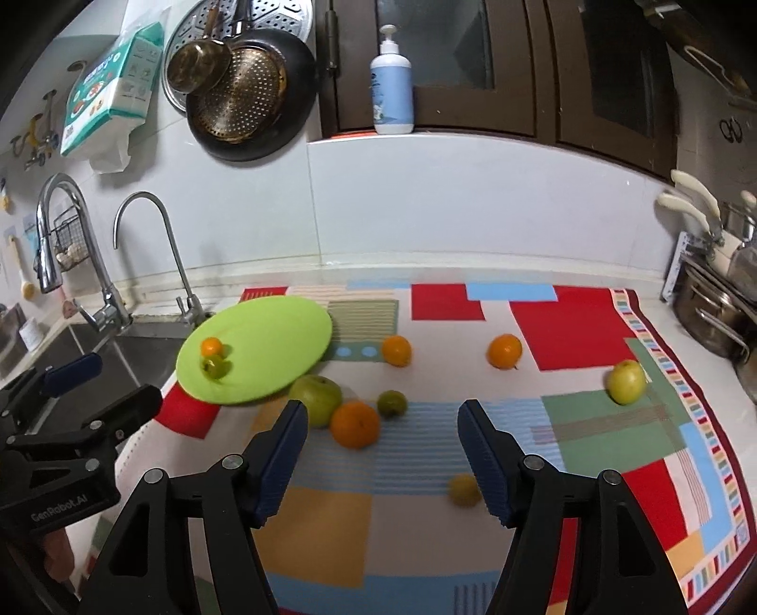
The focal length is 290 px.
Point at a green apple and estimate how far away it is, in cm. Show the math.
Pixel: (317, 396)
Opposite edges: (291, 385), (334, 412)
Size in the image = sqrt((334 - 291)^2 + (412 - 385)^2) = 51 px
Real size ≈ 4.5 cm
Distance = focal length * real size / size in the image = 290 * 4.5 / 51 = 25.6 cm
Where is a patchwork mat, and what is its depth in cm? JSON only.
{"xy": [567, 321], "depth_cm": 37.2}
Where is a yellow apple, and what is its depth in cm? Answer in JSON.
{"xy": [627, 381], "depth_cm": 22.7}
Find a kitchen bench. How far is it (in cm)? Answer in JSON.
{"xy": [543, 276], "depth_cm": 43.6}
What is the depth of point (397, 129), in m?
0.356
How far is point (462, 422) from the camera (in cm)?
10.3
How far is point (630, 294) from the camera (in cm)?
39.7
